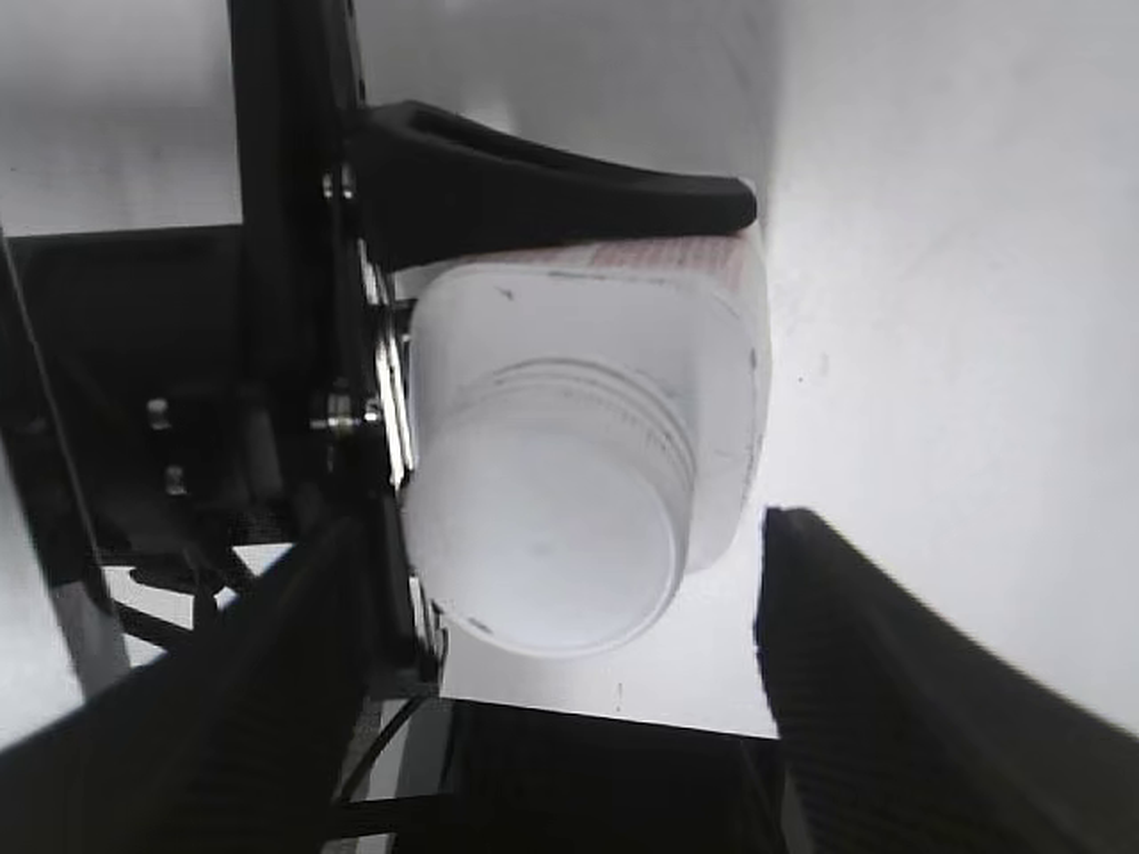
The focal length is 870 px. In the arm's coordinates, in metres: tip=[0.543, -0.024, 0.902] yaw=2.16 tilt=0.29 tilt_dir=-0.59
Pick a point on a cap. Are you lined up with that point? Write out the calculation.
Cap: pixel (543, 543)
Where the gripper would land: (565, 577)
Gap right in the picture ~ -0.002 m
Gap up in the picture ~ 0.010 m
Picture right, in the arm's axes = (cos(yaw), sin(yaw)) = (cos(2.16), sin(2.16)) = (-0.556, 0.831)
Picture up, in the arm's axes = (-sin(yaw), cos(yaw)) = (-0.831, -0.556)
Move = gap right * picture right + gap up * picture up = -0.002 * (-0.556, 0.831) + 0.010 * (-0.831, -0.556) = (-0.007, -0.007) m
Goal = tip + move = (0.543, -0.024) + (-0.007, -0.007) = (0.536, -0.031) m
Length of the move = sqrt((-0.007)**2 + (-0.007)**2) = 0.010 m
Lined up (within 0.02 m)? 0.010 < 0.02, so yes
